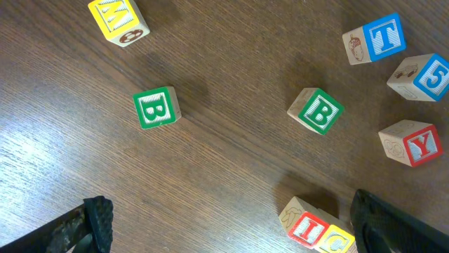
Question: The wooden cube at (418, 81) should sit in the middle of the final image. Trimming is not allowed, only adding canvas: which side, right or left?
(a) left
(b) right
Answer: (b)

Question: Scanning the image from right to left, would you reach the wooden cube at (418, 81) after or before the gripper?
(a) after
(b) before
Answer: (b)

Question: After turning the picture upside down, would the yellow block at (337, 239) end up nearer the top edge than the wooden cube at (418, 81)?
(a) yes
(b) no
Answer: (a)

